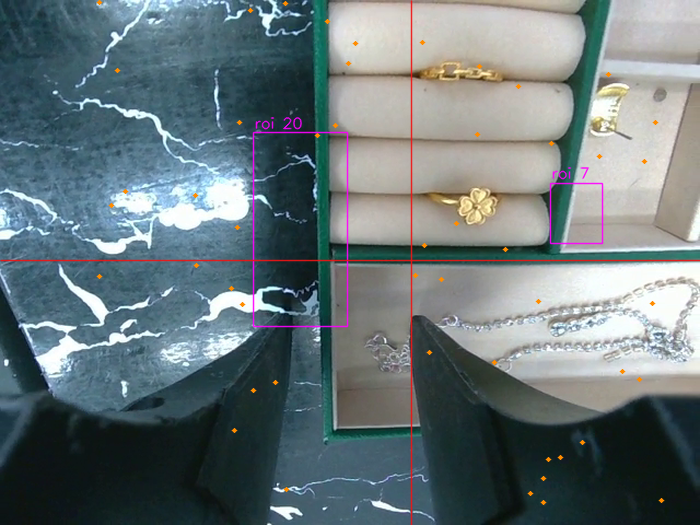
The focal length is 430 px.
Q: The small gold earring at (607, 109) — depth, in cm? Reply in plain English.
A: Depth: 12.3 cm.
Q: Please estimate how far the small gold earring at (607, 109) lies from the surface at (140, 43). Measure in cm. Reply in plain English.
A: 13.3 cm
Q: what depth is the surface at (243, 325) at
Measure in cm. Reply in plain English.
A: I'd estimate 15.3 cm.
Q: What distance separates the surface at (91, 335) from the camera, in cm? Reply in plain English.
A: It's 15.1 cm away.
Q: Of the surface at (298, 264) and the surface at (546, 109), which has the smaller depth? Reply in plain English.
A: Looks like the surface at (546, 109).
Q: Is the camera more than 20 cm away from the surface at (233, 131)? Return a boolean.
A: False
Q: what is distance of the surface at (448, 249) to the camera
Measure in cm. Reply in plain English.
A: That's 12.4 cm.
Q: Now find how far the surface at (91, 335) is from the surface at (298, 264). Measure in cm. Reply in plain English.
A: The distance is about 7.9 cm.
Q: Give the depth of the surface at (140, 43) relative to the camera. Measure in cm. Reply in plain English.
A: I'd estimate 11.6 cm.
